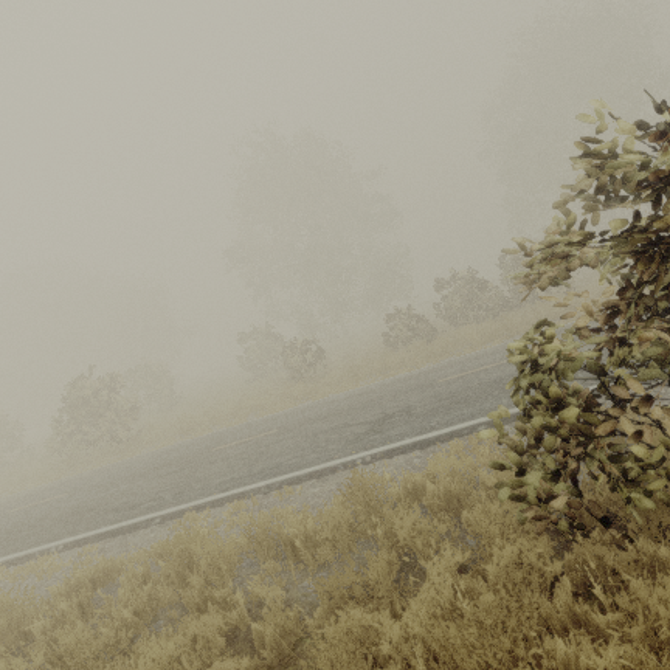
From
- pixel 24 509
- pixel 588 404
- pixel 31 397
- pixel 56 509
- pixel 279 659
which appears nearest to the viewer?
pixel 588 404

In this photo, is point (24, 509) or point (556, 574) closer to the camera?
point (556, 574)

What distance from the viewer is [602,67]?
110 feet

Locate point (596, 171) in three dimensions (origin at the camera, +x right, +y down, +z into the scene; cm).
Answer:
(182, -116, 375)

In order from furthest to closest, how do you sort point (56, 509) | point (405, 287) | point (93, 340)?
1. point (93, 340)
2. point (405, 287)
3. point (56, 509)

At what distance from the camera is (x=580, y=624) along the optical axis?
3906 millimetres

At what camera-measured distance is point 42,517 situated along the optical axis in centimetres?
1074

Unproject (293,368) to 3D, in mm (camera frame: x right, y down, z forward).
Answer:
(-2015, 1522, 22630)

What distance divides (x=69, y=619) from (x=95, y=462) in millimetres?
14460

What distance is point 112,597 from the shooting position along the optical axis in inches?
235

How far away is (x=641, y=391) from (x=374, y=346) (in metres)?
22.2

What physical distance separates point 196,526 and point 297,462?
231 centimetres

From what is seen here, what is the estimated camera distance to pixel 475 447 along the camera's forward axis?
7.79m

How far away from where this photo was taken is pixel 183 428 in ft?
59.3

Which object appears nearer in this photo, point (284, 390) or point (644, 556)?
point (644, 556)

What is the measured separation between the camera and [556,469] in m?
4.33

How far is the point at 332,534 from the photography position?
5929mm

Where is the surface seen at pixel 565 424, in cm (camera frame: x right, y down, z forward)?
(181, 71, 429)

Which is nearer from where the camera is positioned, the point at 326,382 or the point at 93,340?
the point at 326,382

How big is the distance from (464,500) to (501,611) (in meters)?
2.11
